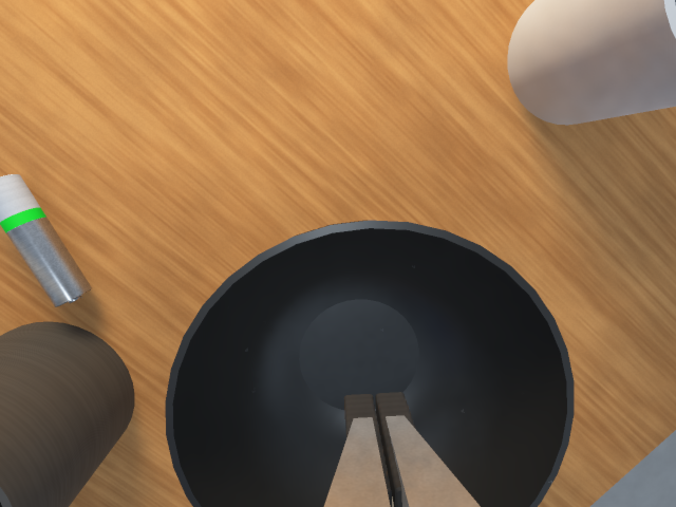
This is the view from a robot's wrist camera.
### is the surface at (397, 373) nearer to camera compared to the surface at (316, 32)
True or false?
False

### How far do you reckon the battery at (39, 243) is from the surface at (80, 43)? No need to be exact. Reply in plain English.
It's about 4 in.

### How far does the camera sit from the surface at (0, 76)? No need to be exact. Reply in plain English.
8 in from the camera.

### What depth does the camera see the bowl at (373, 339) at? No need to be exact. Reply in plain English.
Somewhere near 9 in.

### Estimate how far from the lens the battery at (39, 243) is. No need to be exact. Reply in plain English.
It's 8 in away.

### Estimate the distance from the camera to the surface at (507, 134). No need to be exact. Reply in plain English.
It's 9 in away.

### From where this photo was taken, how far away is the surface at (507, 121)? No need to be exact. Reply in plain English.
Depth: 8 in.

